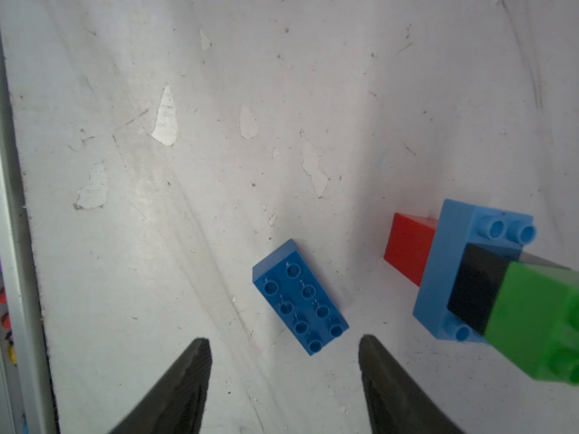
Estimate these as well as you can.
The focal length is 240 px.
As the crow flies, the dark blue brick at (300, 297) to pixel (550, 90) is 208 millimetres.
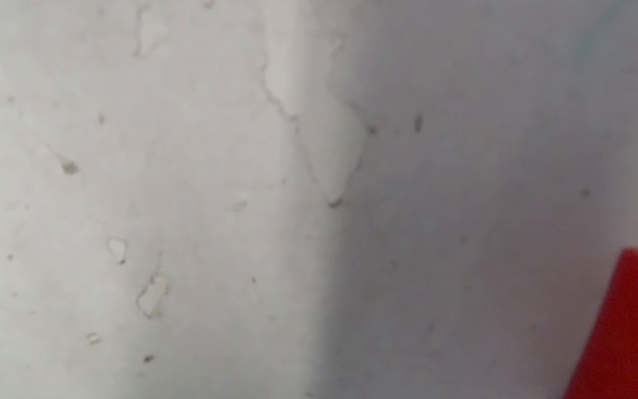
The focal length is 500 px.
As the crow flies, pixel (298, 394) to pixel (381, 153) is 43 millimetres.
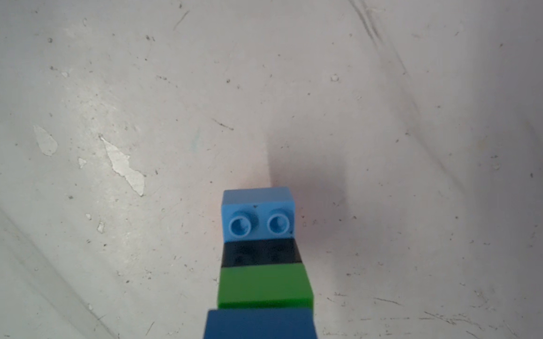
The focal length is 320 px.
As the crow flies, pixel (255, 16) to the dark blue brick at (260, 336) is 149 millimetres.
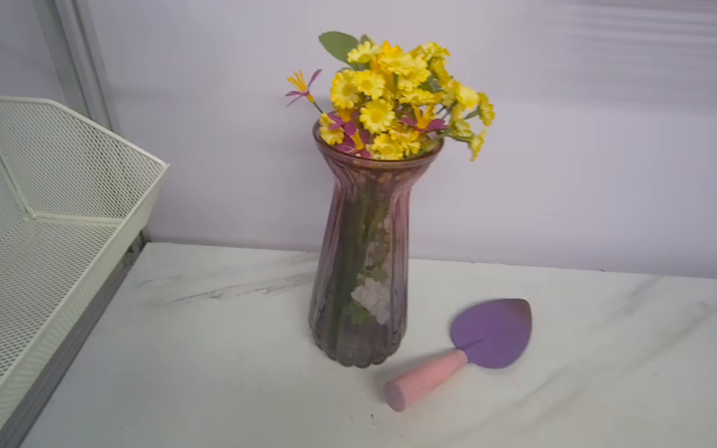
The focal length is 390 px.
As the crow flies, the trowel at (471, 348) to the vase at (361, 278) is 157 millimetres.
